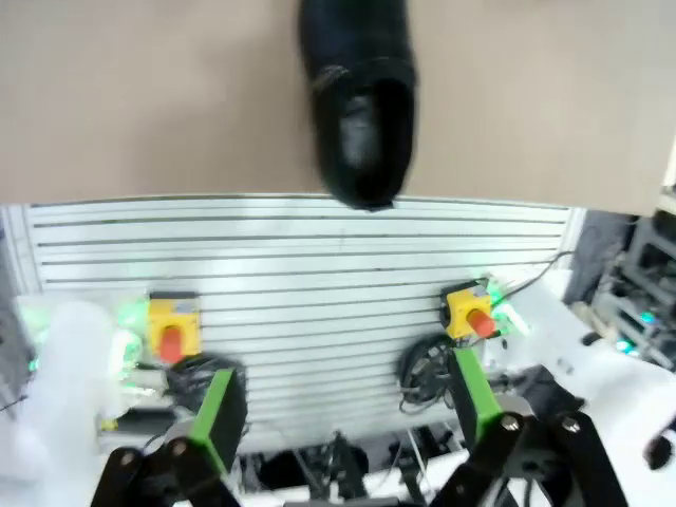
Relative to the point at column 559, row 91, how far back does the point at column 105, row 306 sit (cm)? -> 10.7
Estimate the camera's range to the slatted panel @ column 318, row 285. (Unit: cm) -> 60.0
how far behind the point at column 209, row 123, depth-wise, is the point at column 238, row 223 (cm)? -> 19.7
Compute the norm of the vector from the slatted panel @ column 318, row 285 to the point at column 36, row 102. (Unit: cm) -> 46.6
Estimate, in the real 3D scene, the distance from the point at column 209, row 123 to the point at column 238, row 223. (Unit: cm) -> 21.2
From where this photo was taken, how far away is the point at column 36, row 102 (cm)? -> 25.7
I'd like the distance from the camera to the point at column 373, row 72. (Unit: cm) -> 25.2
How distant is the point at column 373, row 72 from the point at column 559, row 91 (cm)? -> 30.4
